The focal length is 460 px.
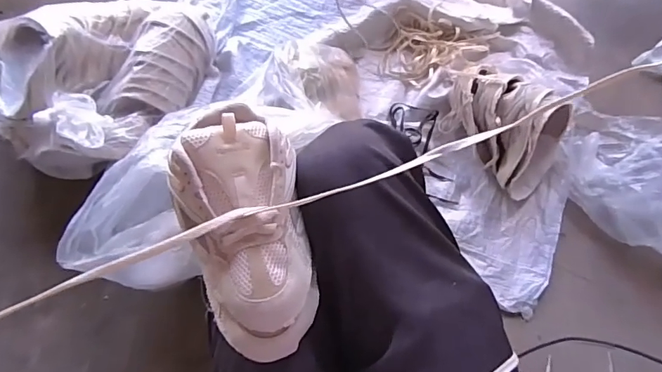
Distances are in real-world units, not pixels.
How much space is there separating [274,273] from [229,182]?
0.292 feet

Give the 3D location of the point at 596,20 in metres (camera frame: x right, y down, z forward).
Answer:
(0.639, -0.398, 1.086)

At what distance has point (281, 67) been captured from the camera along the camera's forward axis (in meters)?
0.87

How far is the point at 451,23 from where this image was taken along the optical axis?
3.465 ft

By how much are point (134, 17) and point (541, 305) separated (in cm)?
105.5

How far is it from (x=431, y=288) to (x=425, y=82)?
710mm

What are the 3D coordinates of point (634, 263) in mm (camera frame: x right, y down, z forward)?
(609, 155, 917)

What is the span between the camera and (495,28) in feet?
3.44

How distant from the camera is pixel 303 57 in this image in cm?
88.9

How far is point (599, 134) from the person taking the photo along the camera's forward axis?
989mm

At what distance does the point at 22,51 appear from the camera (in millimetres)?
904

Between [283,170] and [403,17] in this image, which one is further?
[403,17]

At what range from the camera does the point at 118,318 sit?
924 mm

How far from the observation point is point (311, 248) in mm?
444

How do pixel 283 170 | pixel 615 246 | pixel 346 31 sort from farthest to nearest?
pixel 346 31 > pixel 615 246 > pixel 283 170

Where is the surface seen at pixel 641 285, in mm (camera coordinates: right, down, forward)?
(613, 195, 903)

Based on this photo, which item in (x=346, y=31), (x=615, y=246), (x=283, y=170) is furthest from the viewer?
(x=346, y=31)

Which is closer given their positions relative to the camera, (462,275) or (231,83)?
(462,275)

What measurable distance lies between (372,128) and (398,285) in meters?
0.15

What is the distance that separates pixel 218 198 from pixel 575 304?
801mm

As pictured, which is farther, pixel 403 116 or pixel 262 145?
pixel 403 116

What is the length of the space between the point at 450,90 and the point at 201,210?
0.75 m

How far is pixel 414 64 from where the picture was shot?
3.479ft
